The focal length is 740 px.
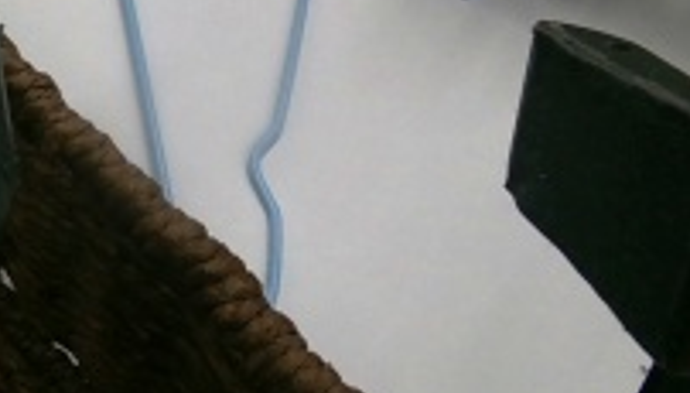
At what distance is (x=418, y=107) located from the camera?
31.8cm

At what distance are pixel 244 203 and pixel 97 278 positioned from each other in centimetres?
11.9

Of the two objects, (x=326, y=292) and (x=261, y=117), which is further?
(x=261, y=117)

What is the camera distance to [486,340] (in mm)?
277

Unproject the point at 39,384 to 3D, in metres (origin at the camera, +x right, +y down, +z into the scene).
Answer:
(-0.088, 0.055, 0.208)

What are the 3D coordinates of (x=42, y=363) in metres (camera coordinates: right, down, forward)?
(-0.088, 0.049, 0.209)

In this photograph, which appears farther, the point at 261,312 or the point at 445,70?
the point at 445,70

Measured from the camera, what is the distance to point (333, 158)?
0.289 m

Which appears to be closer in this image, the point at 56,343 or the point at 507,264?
the point at 56,343

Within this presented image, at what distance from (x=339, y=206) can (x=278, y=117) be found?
0.138 feet

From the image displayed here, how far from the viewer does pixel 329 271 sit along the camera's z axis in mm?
266

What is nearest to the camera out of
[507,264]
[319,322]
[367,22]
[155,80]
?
[319,322]

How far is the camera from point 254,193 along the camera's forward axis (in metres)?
0.269

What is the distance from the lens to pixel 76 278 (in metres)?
0.158

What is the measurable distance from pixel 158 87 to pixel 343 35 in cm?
8.9

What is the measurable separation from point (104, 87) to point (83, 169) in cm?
15.6

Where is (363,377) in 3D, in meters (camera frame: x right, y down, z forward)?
(0.005, 0.059, 0.252)

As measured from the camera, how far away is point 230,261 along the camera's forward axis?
0.119m

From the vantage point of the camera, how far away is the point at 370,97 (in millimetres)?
312

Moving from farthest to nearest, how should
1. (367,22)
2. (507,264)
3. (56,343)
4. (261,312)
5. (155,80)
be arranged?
1. (367,22)
2. (507,264)
3. (155,80)
4. (56,343)
5. (261,312)

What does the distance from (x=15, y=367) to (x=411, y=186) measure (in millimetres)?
160

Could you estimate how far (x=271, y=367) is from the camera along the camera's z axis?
0.116 metres
